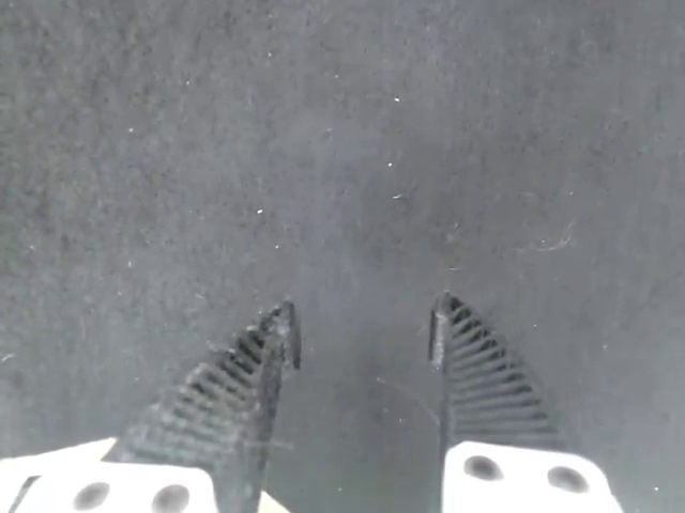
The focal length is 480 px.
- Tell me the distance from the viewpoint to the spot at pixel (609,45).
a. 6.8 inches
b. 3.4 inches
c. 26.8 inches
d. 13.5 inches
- a
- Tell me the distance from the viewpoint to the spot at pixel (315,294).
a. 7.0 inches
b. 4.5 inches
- a
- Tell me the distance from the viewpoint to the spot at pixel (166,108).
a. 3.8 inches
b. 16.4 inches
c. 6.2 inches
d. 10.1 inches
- c
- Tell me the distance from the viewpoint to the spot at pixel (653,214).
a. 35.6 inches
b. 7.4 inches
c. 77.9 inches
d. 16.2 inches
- b
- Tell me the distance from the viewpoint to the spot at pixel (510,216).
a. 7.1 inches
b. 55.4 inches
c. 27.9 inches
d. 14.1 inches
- a
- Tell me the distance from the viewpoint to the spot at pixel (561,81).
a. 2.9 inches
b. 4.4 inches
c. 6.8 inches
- c
